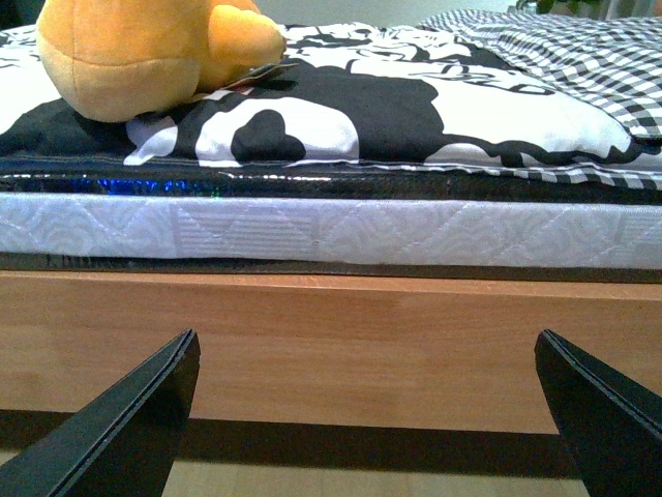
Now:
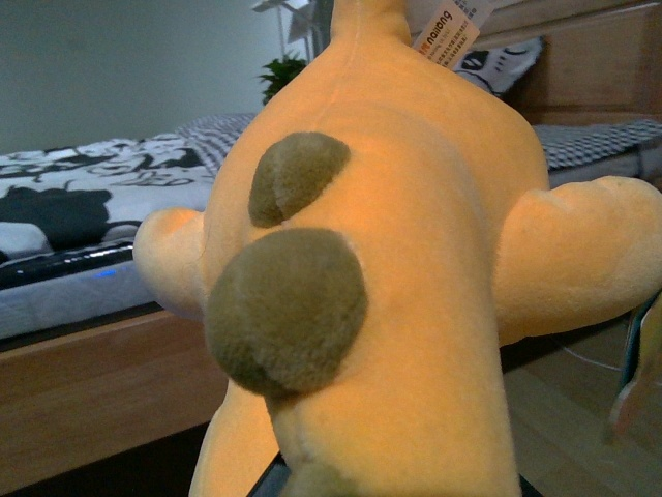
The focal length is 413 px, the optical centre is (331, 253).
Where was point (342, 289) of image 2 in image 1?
moved
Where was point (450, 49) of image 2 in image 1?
out of view
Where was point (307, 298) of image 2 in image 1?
moved
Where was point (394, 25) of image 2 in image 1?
out of view
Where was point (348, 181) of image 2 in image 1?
out of view
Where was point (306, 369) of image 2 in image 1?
moved
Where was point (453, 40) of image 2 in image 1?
out of view
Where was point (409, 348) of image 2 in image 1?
moved
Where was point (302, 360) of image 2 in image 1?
moved
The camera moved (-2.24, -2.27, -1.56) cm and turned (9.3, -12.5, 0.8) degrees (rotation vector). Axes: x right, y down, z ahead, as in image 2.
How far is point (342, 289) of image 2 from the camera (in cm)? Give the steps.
Match in image 1: it moved, so can't triangulate
Depth by eye ≈ 6.0 cm
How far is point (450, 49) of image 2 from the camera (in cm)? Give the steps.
Match in image 1: out of view, so can't triangulate
Depth by eye ≈ 17.5 cm
